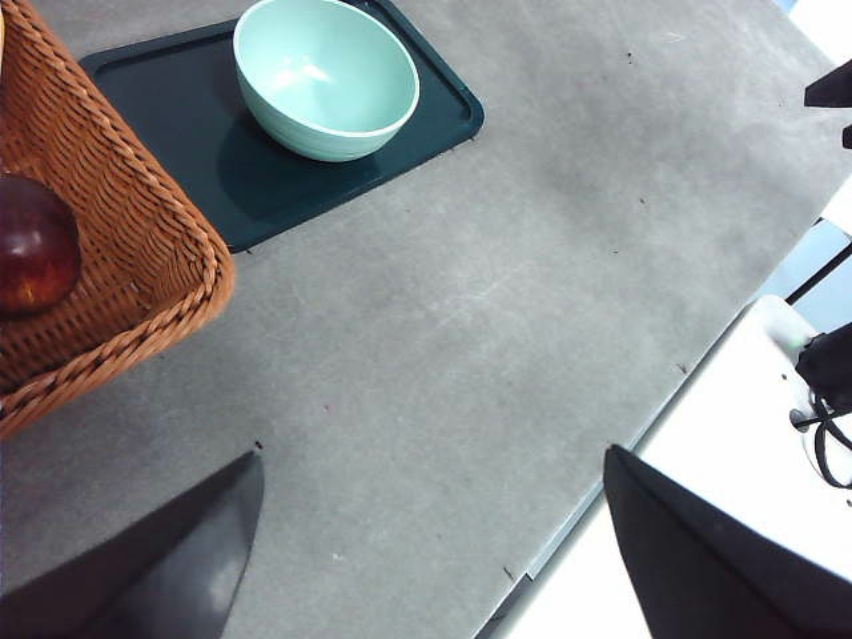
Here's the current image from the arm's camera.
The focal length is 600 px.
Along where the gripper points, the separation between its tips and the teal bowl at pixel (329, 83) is 38 cm.
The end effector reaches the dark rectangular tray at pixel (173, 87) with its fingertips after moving 18 cm to the left, 7 cm up and 33 cm forward.
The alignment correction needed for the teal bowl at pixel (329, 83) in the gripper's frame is 8 cm to the left and 8 cm up.
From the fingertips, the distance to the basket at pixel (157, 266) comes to 25 cm.
